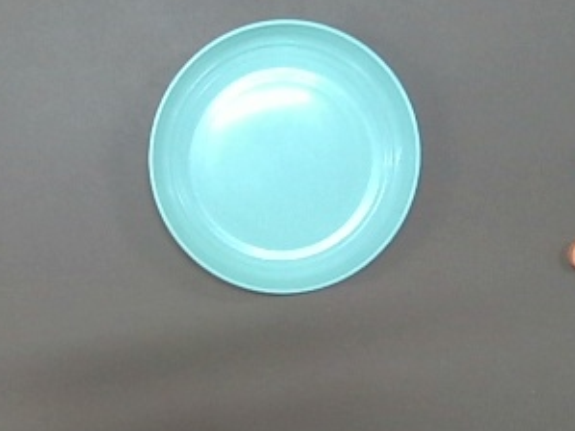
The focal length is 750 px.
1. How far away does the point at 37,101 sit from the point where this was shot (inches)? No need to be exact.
approximately 22in
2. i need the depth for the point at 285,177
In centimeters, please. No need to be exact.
approximately 57cm
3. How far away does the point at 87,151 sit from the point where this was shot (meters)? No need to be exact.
approximately 0.56m
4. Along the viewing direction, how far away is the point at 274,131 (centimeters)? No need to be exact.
approximately 57cm
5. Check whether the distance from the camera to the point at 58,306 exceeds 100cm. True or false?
false
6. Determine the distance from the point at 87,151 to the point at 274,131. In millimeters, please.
approximately 141mm
